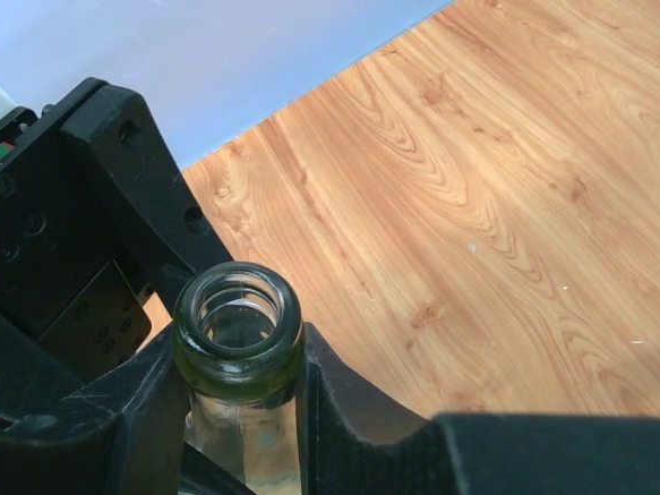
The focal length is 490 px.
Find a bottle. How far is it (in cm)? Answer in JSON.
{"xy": [238, 323], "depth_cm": 12.4}
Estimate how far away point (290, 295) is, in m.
0.114
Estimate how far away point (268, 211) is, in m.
0.557
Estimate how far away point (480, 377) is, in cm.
41.0
